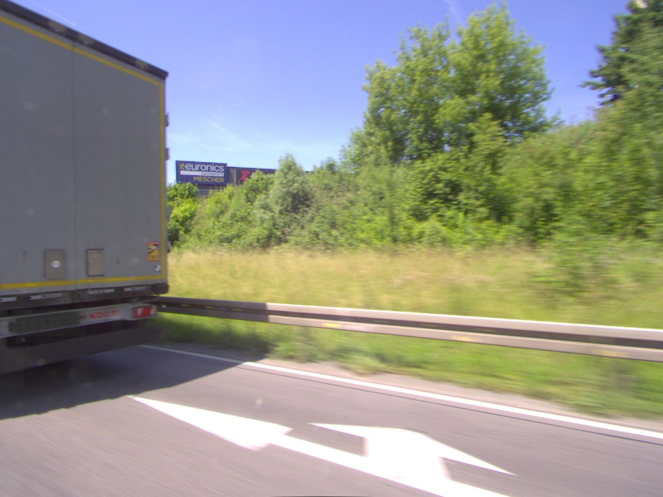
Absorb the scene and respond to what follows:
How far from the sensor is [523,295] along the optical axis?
8438 millimetres

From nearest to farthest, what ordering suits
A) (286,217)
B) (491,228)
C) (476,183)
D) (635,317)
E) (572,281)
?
(635,317), (572,281), (491,228), (476,183), (286,217)

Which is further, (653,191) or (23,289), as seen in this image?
(653,191)

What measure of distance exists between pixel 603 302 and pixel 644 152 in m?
11.4

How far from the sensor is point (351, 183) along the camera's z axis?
1129 inches

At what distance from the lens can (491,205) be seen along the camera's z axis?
19457mm

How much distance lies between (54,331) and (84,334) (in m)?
1.18

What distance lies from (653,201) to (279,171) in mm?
21072

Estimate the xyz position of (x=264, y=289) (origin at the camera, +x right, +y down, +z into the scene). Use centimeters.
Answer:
(-179, 104, 1077)

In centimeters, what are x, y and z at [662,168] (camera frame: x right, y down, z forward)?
(1126, -261, 1427)

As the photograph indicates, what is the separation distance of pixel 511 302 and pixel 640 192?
1101 centimetres

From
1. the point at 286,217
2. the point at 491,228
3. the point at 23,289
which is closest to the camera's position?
the point at 23,289

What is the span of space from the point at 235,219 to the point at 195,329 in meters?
23.4

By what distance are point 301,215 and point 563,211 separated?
15392mm

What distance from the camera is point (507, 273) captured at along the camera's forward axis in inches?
355

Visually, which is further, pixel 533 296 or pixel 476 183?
pixel 476 183

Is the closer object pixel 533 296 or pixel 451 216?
pixel 533 296

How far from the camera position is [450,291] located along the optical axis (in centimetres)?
817

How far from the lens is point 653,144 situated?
14.5 m

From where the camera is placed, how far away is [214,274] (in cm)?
1184

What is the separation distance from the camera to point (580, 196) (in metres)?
17.8

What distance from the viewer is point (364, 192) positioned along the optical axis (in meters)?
24.2

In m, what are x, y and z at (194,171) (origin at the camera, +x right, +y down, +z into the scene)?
(-19.29, -10.40, 57.01)
